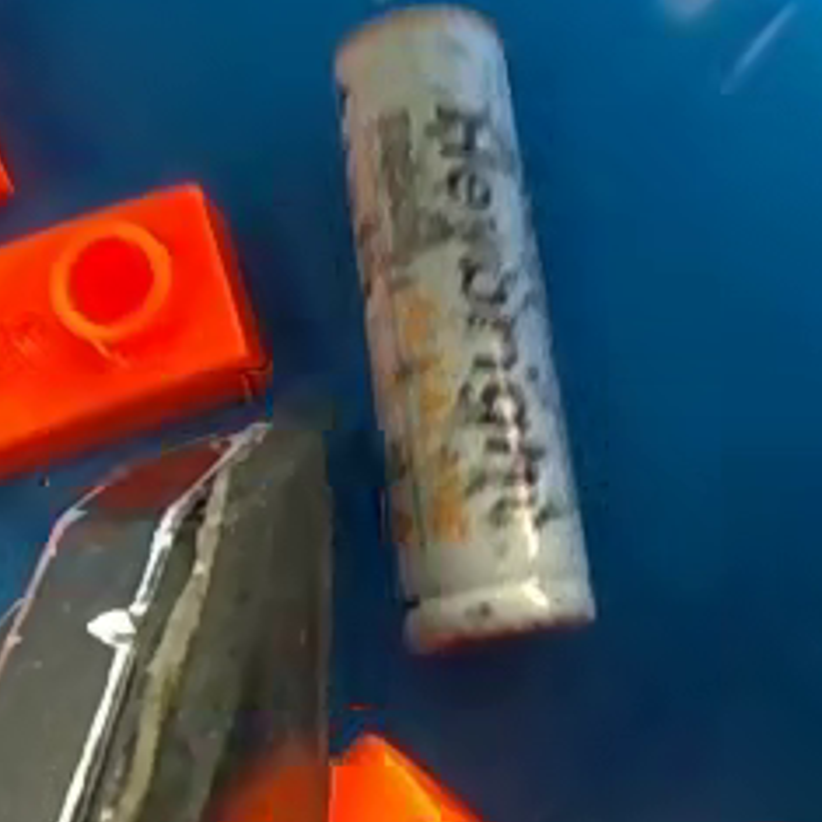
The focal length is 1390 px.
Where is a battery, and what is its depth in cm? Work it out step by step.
Pixel: (466, 330)
Edge pixels: (406, 12), (503, 634)
Size in the image = √((503 − 406)² + (634 − 12)²) = 630 px
Actual size ≈ 4.9 cm
Depth = focal length × actual size ÷ size in the image = 1390 × 4.9 ÷ 630 = 10.8 cm
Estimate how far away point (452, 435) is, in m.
0.10
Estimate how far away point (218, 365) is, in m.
0.10
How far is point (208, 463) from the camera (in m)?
0.09
